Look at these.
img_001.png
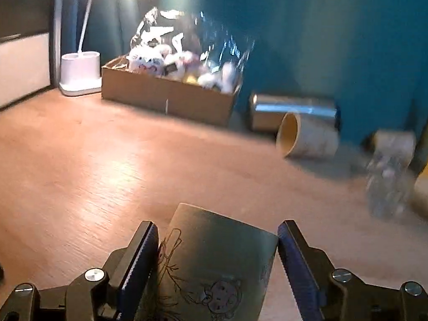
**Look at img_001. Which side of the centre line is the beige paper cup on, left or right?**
right

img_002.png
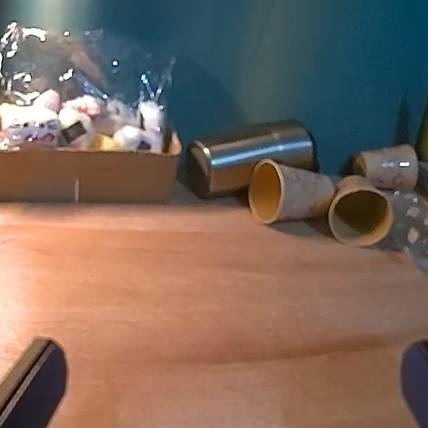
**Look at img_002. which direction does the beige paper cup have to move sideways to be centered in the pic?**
left

